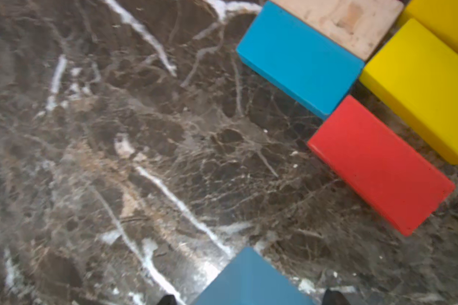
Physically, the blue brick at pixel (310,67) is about 60 mm in length.
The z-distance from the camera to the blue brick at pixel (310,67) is 124 mm.
